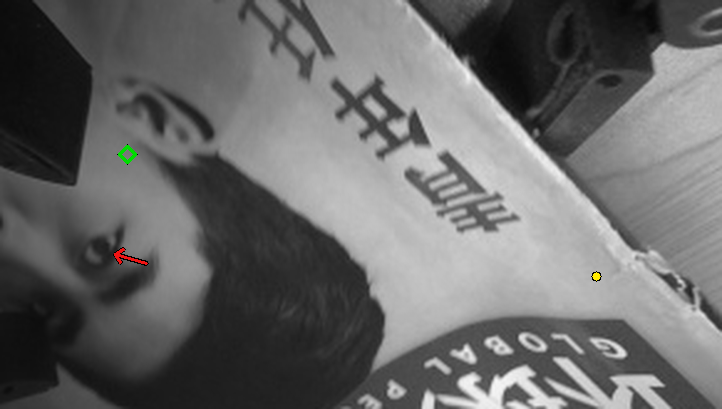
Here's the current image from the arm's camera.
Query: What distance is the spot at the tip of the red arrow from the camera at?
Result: 0.126 meters
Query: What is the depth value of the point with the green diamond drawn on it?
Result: 0.106 meters
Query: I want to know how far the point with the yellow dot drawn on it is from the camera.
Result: 0.089 meters
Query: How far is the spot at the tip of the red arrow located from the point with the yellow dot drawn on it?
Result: 0.103 meters
